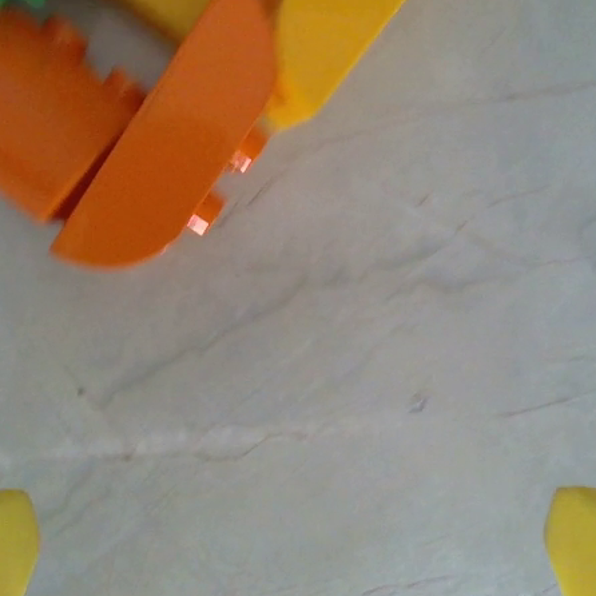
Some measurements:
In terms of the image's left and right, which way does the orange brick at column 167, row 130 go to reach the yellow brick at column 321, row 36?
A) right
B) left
A
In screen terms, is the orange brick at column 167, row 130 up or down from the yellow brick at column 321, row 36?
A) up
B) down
B
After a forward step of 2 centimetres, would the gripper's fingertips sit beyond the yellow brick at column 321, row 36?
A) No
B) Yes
A
